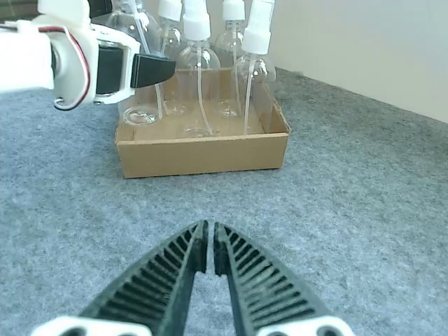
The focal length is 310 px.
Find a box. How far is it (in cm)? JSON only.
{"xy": [150, 153], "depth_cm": 27.3}
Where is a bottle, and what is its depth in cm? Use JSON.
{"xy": [253, 91], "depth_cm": 28.5}
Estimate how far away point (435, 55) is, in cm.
37.1
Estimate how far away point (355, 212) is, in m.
0.274
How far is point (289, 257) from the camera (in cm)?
23.6
